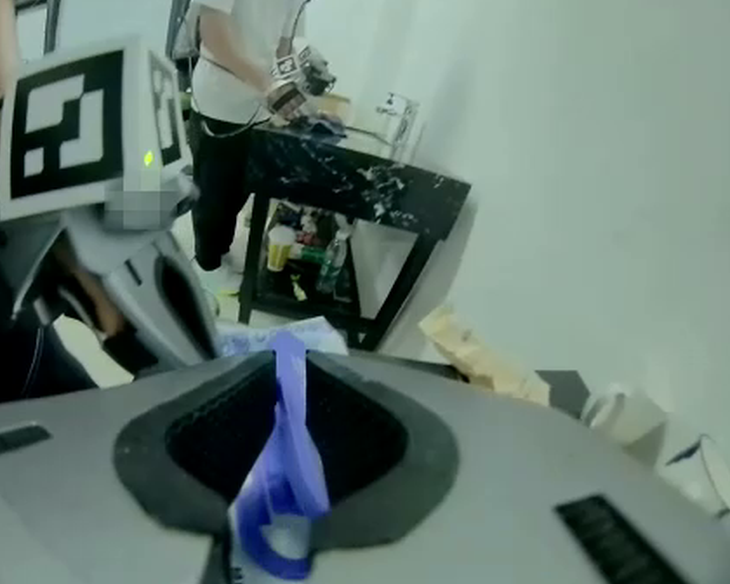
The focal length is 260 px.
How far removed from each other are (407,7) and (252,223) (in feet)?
4.67

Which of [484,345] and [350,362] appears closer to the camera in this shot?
[350,362]

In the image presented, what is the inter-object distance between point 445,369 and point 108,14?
8.713ft

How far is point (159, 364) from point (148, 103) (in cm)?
11.5

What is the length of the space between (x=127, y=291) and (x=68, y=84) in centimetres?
8.6

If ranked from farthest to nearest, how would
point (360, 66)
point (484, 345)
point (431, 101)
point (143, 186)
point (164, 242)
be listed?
point (360, 66), point (431, 101), point (484, 345), point (164, 242), point (143, 186)

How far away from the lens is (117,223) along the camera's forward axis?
71 mm

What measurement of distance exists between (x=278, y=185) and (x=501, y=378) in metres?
0.51

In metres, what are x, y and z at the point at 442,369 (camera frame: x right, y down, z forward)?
(0.073, 0.073, 0.256)

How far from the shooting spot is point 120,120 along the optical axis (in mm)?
48

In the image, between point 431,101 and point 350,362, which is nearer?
point 350,362

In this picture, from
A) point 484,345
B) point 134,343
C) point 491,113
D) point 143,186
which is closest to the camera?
point 143,186

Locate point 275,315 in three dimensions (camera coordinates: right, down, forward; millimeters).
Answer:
(-276, 81, 806)

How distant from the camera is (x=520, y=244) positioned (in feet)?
1.52

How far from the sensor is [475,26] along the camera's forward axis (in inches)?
21.06

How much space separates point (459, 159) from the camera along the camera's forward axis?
64.5cm

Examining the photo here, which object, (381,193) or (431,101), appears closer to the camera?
(381,193)

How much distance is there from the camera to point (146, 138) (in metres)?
0.06

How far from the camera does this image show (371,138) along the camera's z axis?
3.174 feet

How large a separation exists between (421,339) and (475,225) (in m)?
0.32

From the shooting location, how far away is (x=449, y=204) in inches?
23.17

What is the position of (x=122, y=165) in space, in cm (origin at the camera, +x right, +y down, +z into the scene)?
(-7.6, -3.7, 5.3)

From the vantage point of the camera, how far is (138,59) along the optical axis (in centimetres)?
4.3
